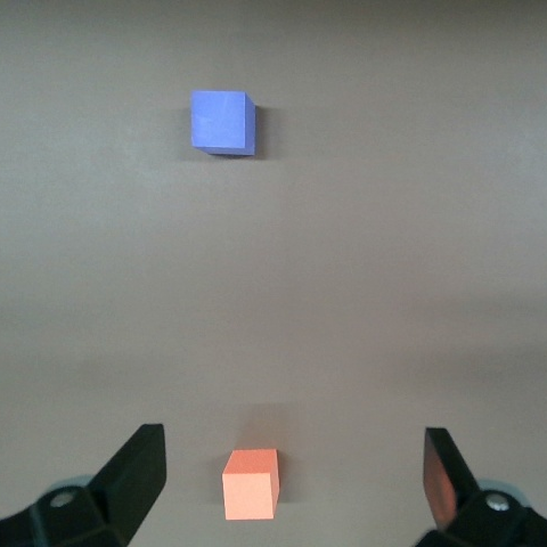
Operator: Is the blue block at (222, 114) sitting left or right of the fingertips?
Robot: left
Operator: Check whether the orange block at (250, 478) lies right of the TCP.
Robot: no
Operator: on the wrist cam picture how far up or down is the blue block at (222, 114) from where the fingers aim
I need it in mm.
Robot: up 198 mm
Operator: How much farther forward along the approach axis is the orange block at (250, 478) than the fingertips, in mm?
Robot: 360 mm
Operator: Tell me the along-axis distance from the gripper's tips to the blue block at (222, 114). I need it in mm.
Robot: 344 mm
